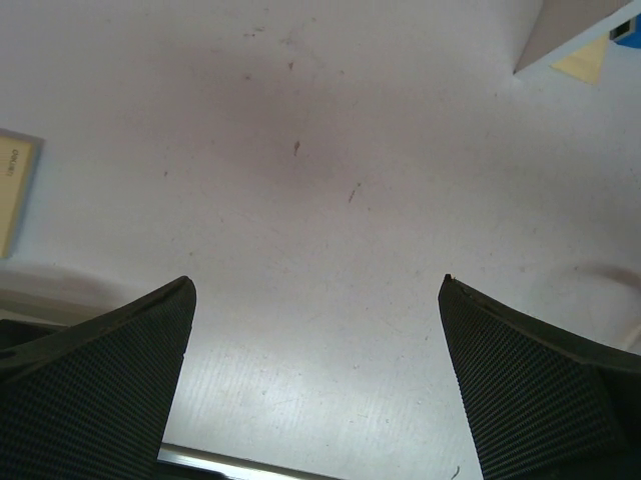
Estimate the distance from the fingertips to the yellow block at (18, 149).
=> about 0.229m
